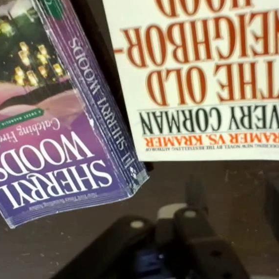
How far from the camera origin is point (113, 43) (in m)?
0.21

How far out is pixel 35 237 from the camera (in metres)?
0.35

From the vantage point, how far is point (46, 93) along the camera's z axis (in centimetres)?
22.9

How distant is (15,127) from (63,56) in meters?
0.07

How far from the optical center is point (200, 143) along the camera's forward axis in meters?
0.22

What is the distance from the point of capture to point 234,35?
193mm

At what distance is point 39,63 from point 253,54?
12.4 cm

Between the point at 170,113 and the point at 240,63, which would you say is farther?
the point at 170,113

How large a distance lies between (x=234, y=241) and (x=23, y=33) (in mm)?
209

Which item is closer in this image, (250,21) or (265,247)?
(250,21)

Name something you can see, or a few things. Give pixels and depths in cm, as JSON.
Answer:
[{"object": "white book", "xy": [214, 71], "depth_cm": 20.2}, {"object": "purple book", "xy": [36, 121], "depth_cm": 24.1}]

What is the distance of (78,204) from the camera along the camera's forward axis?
265 mm

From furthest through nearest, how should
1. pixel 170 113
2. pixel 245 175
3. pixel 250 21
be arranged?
pixel 245 175 > pixel 170 113 > pixel 250 21

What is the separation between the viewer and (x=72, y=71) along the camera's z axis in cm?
22.0

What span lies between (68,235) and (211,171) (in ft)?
0.52

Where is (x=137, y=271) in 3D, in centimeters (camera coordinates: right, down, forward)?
(0.0, 4.2, 11.5)

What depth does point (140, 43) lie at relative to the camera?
0.21 m

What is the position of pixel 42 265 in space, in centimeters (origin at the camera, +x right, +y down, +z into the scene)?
(-9.9, 12.9, 37.4)
